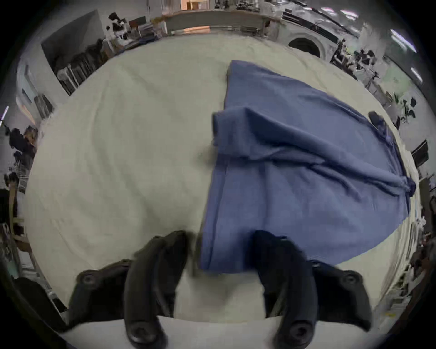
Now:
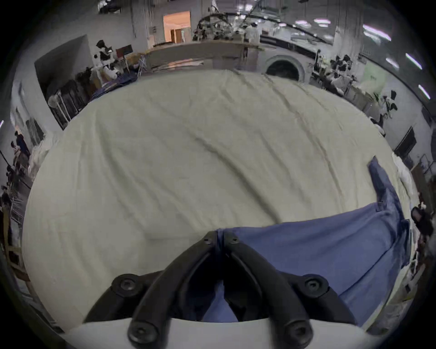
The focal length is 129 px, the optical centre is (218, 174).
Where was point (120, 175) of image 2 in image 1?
[150, 92]
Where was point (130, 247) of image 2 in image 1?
[152, 144]
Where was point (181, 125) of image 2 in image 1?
[211, 62]
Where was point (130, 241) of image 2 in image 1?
[153, 138]
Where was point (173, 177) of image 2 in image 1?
[206, 89]
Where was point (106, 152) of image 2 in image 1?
[133, 82]
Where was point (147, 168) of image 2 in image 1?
[179, 85]
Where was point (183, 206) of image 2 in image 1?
[216, 107]
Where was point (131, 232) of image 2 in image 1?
[156, 130]
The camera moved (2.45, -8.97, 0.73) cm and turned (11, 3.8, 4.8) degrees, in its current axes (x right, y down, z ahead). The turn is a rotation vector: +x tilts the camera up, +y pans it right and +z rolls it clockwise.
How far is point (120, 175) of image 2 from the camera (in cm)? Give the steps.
Match in image 1: (150, 92)
Lens distortion: too large to triangulate
Depth by eye ~ 16.5 cm
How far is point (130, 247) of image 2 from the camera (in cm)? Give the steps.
Match in image 1: (152, 144)
Lens distortion: too large to triangulate
Depth by eye ~ 11.6 cm
